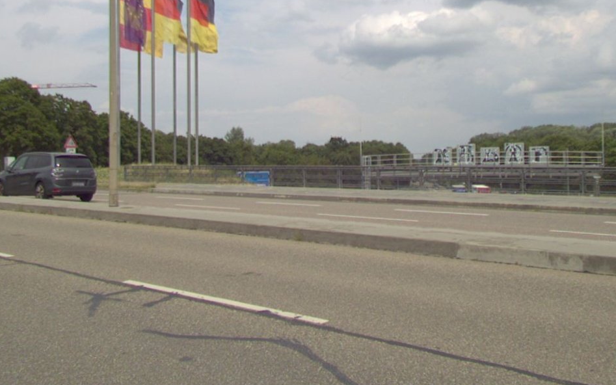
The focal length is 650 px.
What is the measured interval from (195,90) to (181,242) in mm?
53201

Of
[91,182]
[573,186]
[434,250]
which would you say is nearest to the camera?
[434,250]

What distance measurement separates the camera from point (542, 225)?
15.6 m

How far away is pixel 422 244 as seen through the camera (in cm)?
899

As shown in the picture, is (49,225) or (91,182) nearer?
(49,225)

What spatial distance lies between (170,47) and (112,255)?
168ft

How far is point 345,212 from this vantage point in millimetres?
20200

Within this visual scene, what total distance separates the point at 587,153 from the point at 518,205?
97.2 feet

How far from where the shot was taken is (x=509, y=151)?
4930 centimetres

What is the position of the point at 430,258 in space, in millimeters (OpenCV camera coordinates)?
(1651, 858, 8901)

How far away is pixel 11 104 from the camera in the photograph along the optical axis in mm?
77474

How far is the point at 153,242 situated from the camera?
11.7m

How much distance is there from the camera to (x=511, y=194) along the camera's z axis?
25470 mm

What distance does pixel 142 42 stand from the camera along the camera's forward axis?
196 feet

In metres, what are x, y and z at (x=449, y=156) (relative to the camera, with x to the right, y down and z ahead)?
(10.72, -2.70, 49.54)

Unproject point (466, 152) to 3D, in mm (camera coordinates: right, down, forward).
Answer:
(12224, -3046, 50112)

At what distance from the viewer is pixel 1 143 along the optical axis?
78.1 metres

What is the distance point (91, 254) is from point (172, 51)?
57540 millimetres

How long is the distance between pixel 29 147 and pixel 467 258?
255ft

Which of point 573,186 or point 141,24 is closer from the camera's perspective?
point 573,186

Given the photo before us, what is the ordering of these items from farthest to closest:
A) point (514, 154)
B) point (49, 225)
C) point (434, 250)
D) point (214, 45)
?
point (214, 45) → point (514, 154) → point (49, 225) → point (434, 250)

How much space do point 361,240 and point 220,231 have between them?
9.97 ft

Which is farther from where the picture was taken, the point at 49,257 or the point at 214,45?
the point at 214,45
